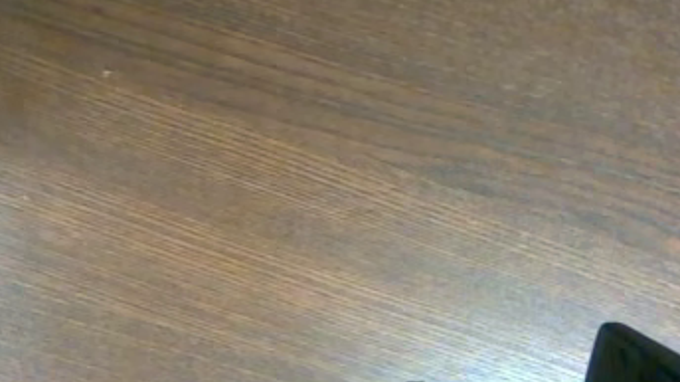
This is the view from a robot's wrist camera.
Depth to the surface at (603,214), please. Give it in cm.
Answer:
30.4 centimeters.
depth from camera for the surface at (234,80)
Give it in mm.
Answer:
272 millimeters.
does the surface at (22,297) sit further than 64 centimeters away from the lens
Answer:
no
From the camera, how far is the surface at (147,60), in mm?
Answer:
Roughly 266 millimeters from the viewpoint.
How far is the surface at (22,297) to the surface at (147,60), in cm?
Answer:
Looks like 12.0 centimeters.
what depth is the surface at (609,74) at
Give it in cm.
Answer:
I'd estimate 29.3 centimeters.
